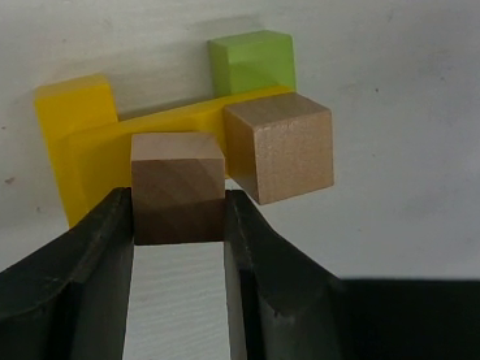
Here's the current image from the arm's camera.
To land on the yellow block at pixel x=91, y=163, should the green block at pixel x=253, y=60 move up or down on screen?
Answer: Down.
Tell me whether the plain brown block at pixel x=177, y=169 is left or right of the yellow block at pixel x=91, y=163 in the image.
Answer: Right.
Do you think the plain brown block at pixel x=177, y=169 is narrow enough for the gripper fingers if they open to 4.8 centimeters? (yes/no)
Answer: Yes.
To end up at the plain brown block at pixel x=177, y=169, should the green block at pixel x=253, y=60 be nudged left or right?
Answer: Left.
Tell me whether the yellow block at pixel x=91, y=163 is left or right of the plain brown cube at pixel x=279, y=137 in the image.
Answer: Left.
